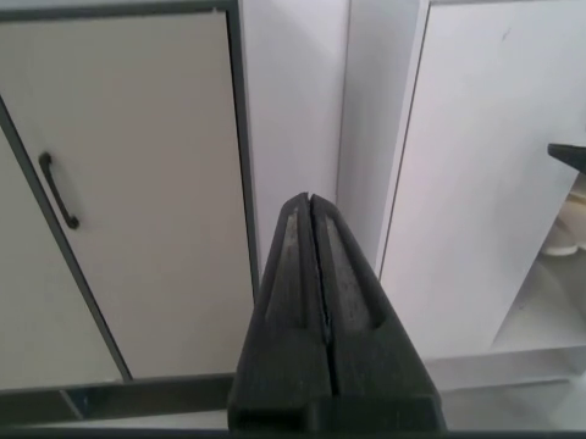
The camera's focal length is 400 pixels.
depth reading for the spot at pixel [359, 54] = 65.4 cm
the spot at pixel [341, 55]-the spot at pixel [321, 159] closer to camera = the spot at pixel [341, 55]
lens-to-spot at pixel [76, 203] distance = 53.7 cm
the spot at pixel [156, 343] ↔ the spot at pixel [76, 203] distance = 33.7 cm
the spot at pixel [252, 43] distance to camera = 70.7 cm
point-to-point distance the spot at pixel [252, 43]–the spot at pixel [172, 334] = 55.8 cm
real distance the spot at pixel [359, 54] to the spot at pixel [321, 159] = 25.3 cm
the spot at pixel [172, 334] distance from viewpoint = 73.4 cm
